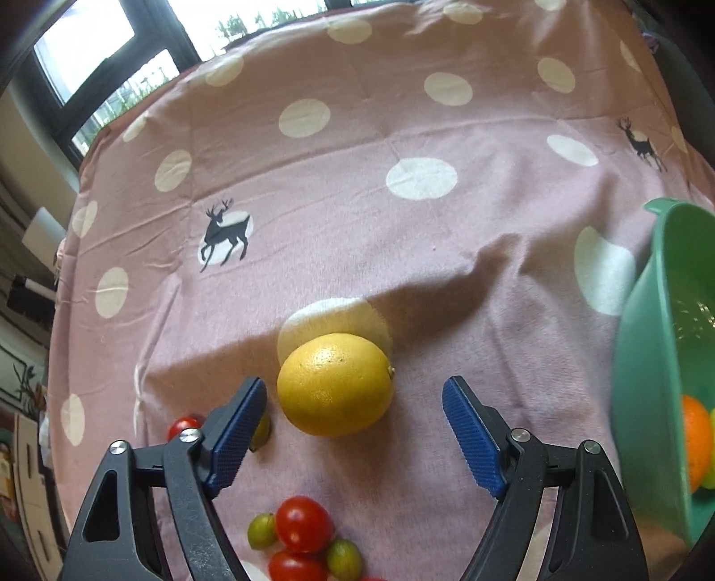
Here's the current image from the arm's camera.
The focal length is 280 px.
- Please report how much more distance separates the camera from the surface at <479, 297> than from the yellow citrus fruit at <336, 383>.
(A) 3.9 centimeters
(B) 2.0 centimeters
(C) 7.8 centimeters
(D) 15.3 centimeters
- B
- What's the z-distance of the surface at <208, 282> from the camera?
(A) 39.4 centimeters
(B) 11.8 centimeters
(C) 21.6 centimeters
- C
- What is the Euclidean distance between the yellow citrus fruit at <336, 383> and the surface at <587, 284>?
(A) 16.4 centimeters
(B) 8.1 centimeters
- A
- Measure the surface at <405, 511> to the surface at <436, 286>, straight line.
(A) 12.0 centimeters
(B) 5.5 centimeters
- A
- Between the surface at <479, 297> and the surface at <462, 286>, how far is it?
- 1.1 centimeters
- From where the camera stands, is the surface at <405, 511> or the surface at <587, 284> closer?
(A) the surface at <587, 284>
(B) the surface at <405, 511>
- B
- what is distance of the surface at <149, 432> to the camera
(A) 14.5 centimeters
(B) 7.5 centimeters
(C) 54.9 centimeters
(D) 28.2 centimeters
- A
- What's the distance to the surface at <436, 286> from the camera position?
(A) 3.9 centimeters
(B) 26.6 centimeters
(C) 14.0 centimeters
(D) 7.3 centimeters
- C
